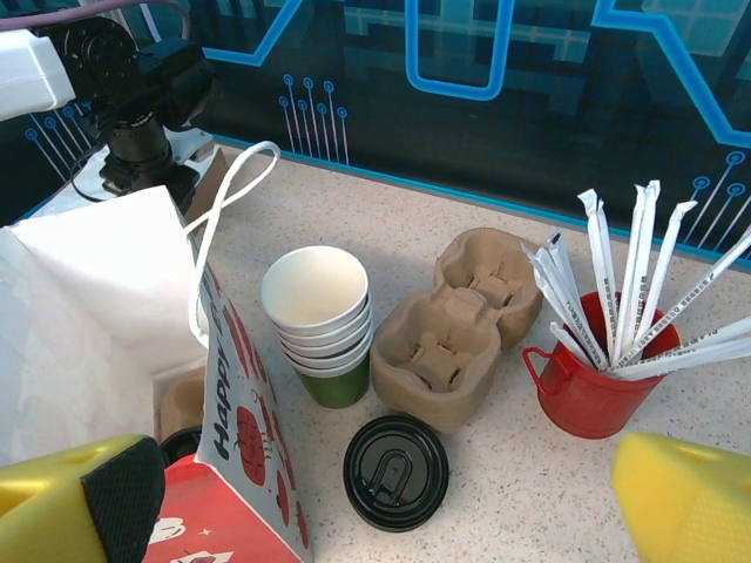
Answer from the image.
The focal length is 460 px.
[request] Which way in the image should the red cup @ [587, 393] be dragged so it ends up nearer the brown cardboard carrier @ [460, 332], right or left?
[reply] left
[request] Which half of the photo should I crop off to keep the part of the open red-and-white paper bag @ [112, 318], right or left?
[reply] right
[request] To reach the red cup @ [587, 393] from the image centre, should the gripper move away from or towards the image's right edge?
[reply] towards
